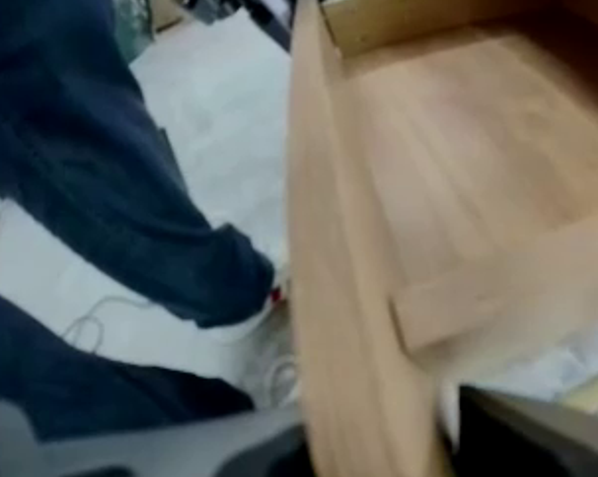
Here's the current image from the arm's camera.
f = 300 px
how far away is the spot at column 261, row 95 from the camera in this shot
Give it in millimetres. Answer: 1149 millimetres, roughly.
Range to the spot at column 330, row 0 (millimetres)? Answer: 291 millimetres, roughly.
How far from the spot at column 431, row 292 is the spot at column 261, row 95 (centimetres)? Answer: 121.9 centimetres or so.
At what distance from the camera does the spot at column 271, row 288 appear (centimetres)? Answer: 50.8 centimetres, roughly.
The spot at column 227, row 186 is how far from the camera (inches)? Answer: The camera is 33.5 inches from the spot at column 227, row 186.
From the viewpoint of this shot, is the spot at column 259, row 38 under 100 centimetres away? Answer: No
